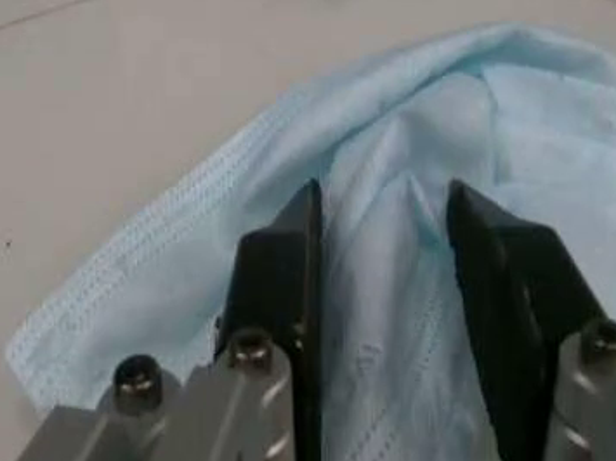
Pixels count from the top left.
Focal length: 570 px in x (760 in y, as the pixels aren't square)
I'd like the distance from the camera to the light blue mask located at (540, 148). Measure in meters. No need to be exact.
0.14m.
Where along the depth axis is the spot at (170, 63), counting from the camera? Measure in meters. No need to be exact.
0.17m.
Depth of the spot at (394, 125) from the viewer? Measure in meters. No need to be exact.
0.14m.
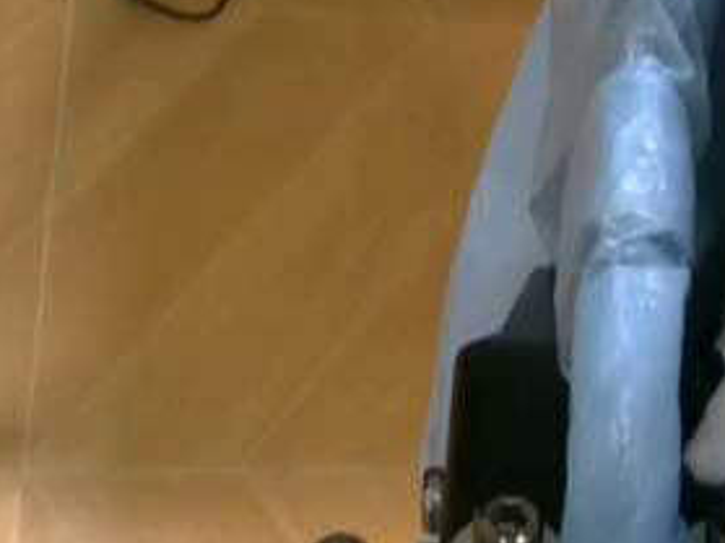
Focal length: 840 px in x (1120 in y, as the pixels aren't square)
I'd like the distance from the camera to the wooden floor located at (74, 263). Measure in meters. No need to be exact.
0.88m.
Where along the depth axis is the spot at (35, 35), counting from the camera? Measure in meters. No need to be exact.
0.95m.
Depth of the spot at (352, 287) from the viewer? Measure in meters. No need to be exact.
0.89m.
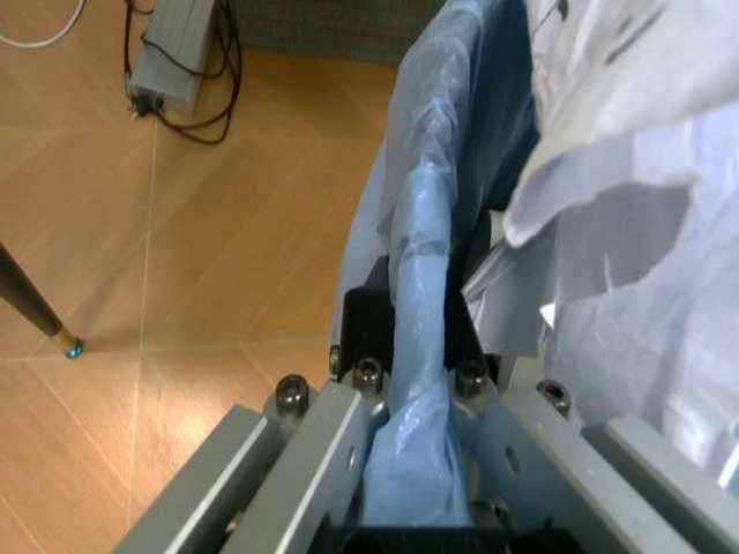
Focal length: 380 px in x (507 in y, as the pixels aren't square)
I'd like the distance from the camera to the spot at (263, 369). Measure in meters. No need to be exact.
0.80m.
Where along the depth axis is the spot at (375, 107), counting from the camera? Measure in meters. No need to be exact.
1.01m.
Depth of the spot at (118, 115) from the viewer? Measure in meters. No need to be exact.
0.87m.
